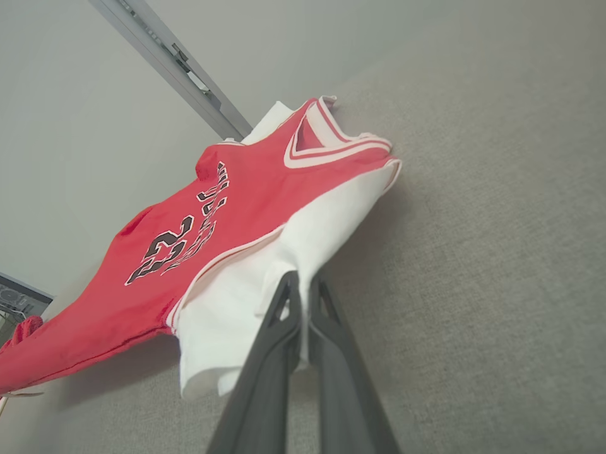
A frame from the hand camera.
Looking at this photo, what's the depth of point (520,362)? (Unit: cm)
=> 11.6 centimeters
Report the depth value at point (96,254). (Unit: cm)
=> 97.4 centimeters
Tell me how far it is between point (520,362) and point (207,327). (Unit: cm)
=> 13.7 centimeters
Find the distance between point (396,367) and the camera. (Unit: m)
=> 0.140 meters
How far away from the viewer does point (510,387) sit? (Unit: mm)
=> 113 millimeters
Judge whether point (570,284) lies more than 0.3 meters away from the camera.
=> no
